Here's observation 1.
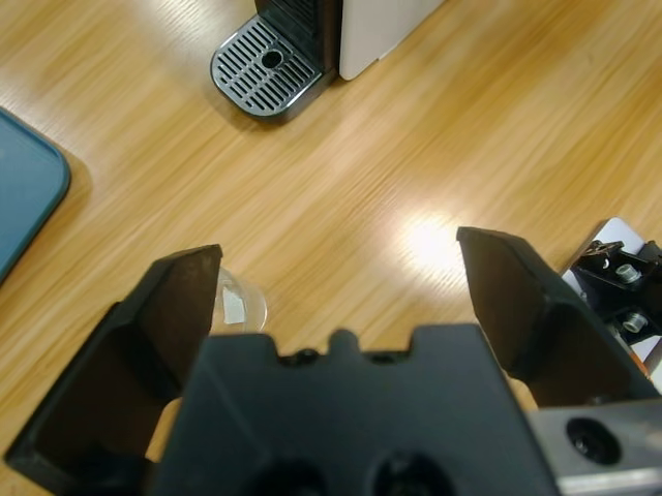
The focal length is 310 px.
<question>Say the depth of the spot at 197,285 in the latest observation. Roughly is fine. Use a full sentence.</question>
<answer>The range from the camera to the spot at 197,285 in the latest observation is 10 cm.</answer>
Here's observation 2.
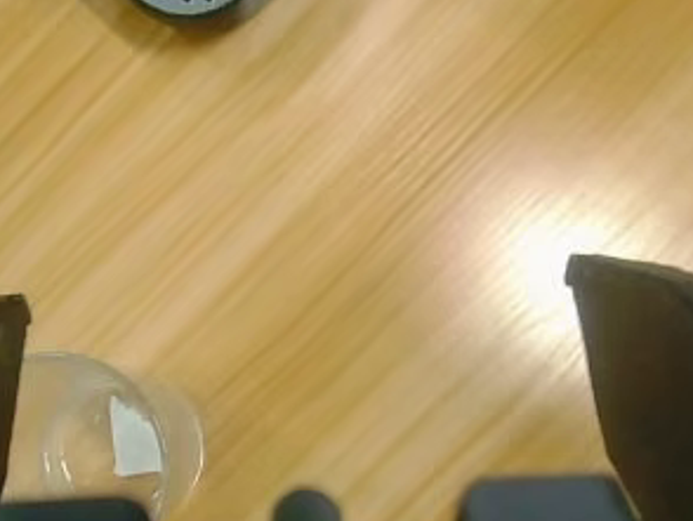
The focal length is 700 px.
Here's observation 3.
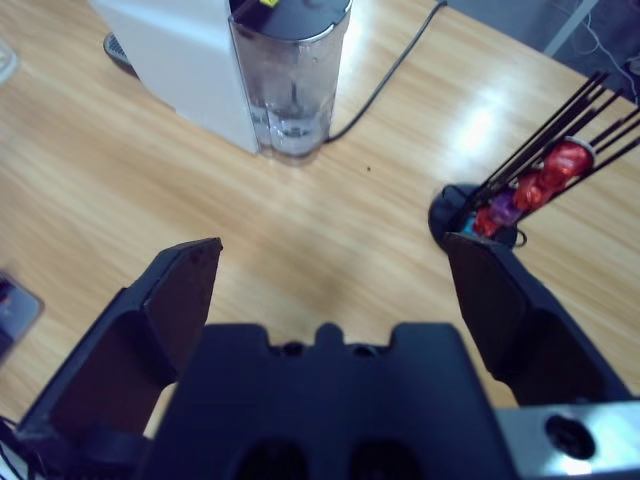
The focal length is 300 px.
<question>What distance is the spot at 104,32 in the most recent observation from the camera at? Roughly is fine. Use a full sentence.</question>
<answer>Along the camera's viewing axis, the spot at 104,32 in the most recent observation is 42 cm out.</answer>
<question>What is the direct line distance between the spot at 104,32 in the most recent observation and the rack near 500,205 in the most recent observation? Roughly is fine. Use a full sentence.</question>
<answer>As the crow flies, the spot at 104,32 in the most recent observation to the rack near 500,205 in the most recent observation is 58 cm.</answer>
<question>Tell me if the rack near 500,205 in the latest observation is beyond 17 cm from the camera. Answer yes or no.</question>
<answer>Yes</answer>
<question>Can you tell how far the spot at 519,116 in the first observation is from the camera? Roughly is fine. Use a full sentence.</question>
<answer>Relative to the camera, the spot at 519,116 in the first observation sits at a depth of 31 cm.</answer>
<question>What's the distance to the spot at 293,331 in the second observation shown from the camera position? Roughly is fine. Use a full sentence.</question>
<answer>The photo places the spot at 293,331 in the second observation shown at a depth of 29 cm.</answer>
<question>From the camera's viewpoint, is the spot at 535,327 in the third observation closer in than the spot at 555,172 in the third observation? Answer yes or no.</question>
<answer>Yes</answer>
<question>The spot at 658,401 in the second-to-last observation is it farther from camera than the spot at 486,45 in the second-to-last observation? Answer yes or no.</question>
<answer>No</answer>
